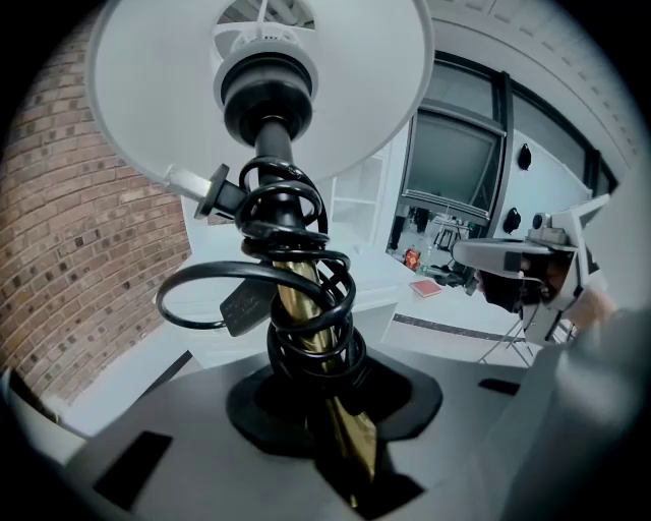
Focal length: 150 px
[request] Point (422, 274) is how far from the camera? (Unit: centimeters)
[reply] 133.7cm
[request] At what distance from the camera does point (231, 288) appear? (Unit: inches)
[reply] 18.1in
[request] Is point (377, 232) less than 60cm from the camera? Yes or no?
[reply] no
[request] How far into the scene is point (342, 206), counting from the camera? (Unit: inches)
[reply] 40.9in
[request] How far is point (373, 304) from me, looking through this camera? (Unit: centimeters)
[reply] 62.9cm
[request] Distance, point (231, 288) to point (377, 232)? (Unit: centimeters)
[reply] 95.8cm
